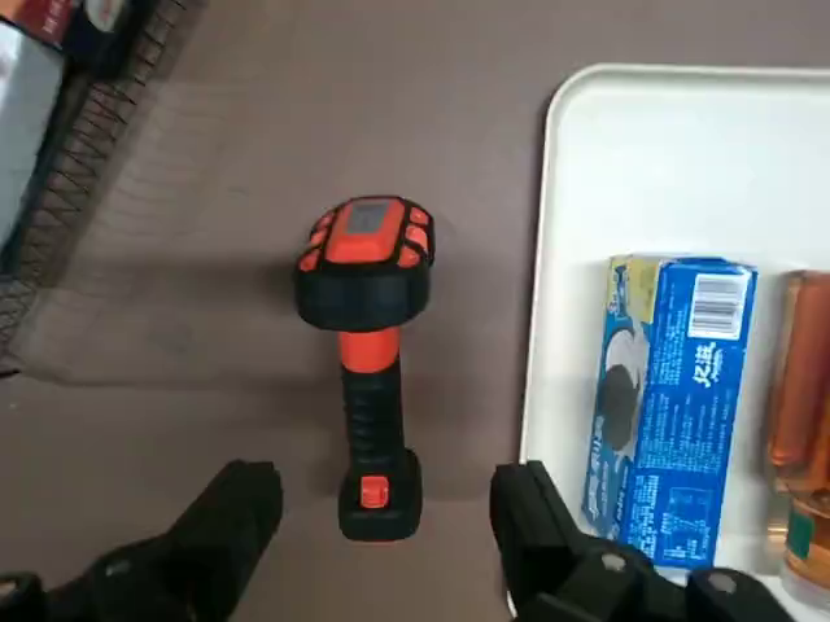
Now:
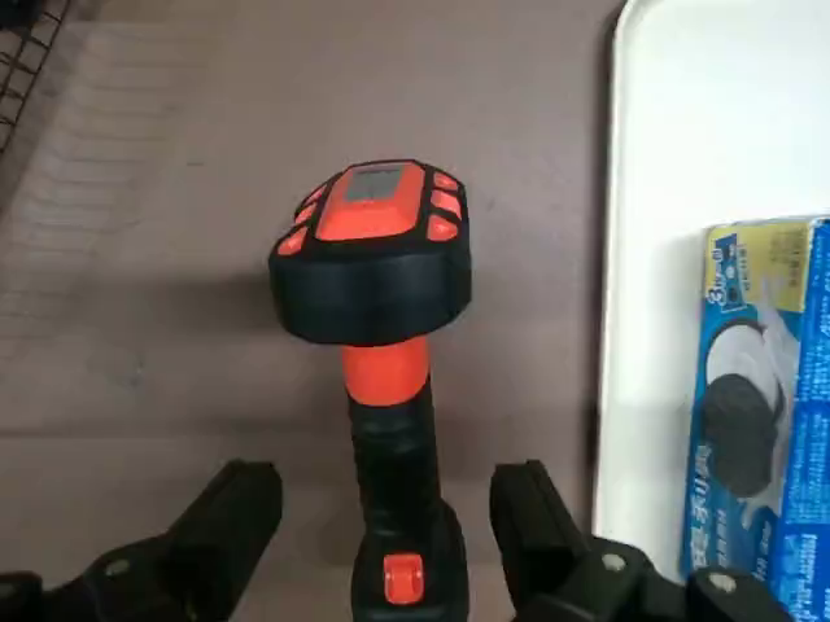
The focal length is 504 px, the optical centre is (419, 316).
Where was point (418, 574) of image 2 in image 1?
[384, 489]
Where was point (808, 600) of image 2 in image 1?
[651, 520]
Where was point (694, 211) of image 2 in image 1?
[603, 244]
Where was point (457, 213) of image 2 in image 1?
[423, 243]
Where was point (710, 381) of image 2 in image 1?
[607, 369]
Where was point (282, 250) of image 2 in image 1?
[302, 266]
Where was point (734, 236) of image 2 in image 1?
[625, 266]
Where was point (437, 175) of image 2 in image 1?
[413, 211]
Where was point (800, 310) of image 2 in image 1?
[650, 322]
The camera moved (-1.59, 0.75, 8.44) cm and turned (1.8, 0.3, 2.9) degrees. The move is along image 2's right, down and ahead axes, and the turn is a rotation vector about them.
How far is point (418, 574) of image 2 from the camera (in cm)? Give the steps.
Same point in image 1: (384, 489)
Lens distortion: small
Without the rotation = (384, 489) rotated by (-1.8, -0.3, -2.9) degrees = (390, 509)
Shift in y = 509 - 574 = -65 px
Pixels from centre = 509 - 316 = 193 px
Depth = (focal length × move down - pixels from centre × move ahead) / shift = (504 × 0.75 - 193 × 8.44) / (-65) = (378 - 1628.92) / (-65) = -1250.92 / (-65) = 19.2 cm
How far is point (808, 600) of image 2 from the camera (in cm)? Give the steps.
Same point in image 1: (651, 520)
Lens distortion: small
Without the rotation = (651, 520) rotated by (-1.8, -0.3, -2.9) degrees = (661, 526)
Shift in x = 661 - 808 = -147 px
Pixels from centre = 661 - 419 = 242 px
Depth = (focal length × move right - pixels from centre × move ahead) / shift = (504 × (-1.59) - 242 × 8.44) / (-147) = (-801.36 - 2042.48) / (-147) = -2843.84 / (-147) = 19.3 cm
